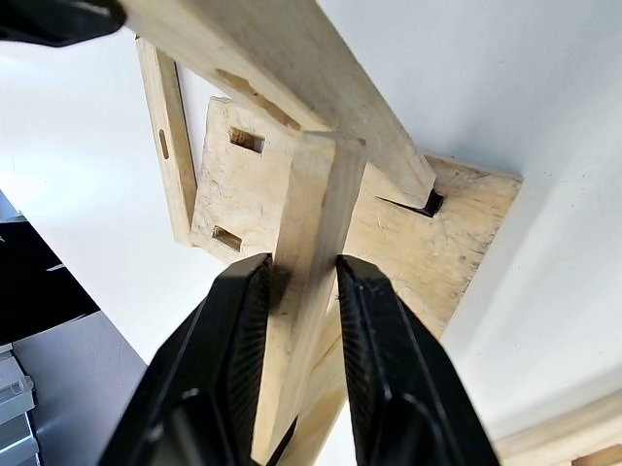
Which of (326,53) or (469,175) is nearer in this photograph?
(326,53)

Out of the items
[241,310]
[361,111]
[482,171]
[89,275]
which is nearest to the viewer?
[241,310]

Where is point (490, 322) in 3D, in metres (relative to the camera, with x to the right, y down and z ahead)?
(0.114, 0.047, 0.187)

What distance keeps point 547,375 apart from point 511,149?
0.445ft

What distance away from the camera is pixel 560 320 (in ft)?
0.553

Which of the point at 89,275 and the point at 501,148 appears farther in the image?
the point at 89,275

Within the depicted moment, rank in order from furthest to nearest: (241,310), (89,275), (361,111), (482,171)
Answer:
(89,275)
(482,171)
(361,111)
(241,310)

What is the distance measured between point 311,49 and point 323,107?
0.014 metres

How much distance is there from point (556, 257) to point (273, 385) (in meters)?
0.166

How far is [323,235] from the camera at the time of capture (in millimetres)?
87

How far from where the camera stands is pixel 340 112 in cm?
8.5

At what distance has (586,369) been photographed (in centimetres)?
16.6

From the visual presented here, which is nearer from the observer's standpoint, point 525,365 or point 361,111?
point 361,111

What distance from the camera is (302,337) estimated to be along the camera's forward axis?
0.101m

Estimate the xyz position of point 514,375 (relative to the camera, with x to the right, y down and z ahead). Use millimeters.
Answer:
(130, 81, 188)

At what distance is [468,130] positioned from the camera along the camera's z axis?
0.552 feet

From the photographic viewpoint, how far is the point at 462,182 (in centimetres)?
15.8

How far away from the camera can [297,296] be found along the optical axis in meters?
0.090

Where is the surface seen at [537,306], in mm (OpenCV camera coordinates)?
(133, 34, 172)

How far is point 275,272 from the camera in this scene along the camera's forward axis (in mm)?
91

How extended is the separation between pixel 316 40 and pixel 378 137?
0.040 meters

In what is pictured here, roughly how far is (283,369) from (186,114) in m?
0.292

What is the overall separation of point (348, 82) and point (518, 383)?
0.208m
